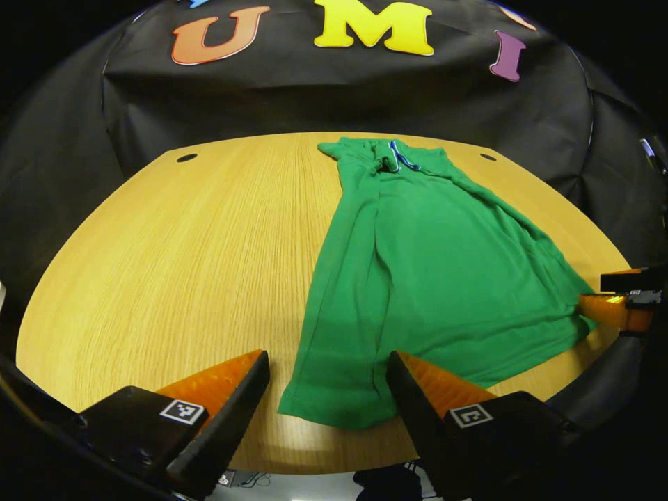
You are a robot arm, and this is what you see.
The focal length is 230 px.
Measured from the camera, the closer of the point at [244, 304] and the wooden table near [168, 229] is the point at [244, 304].
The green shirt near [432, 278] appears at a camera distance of 0.181 metres.
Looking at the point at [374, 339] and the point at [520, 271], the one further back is the point at [520, 271].
